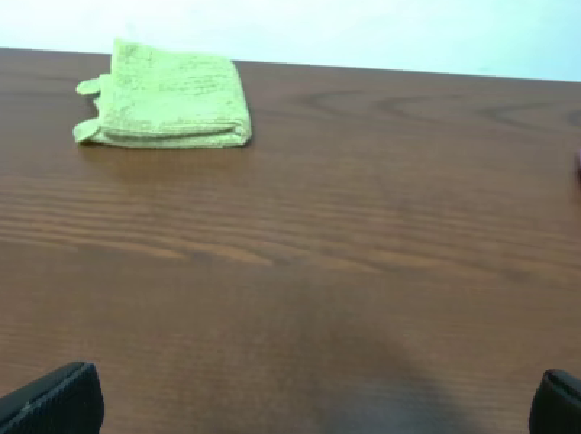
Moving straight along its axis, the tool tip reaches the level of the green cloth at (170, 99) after 370 millimetres.
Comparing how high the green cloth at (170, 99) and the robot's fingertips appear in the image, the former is higher.
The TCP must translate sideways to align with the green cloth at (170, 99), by 133 millimetres to the left.
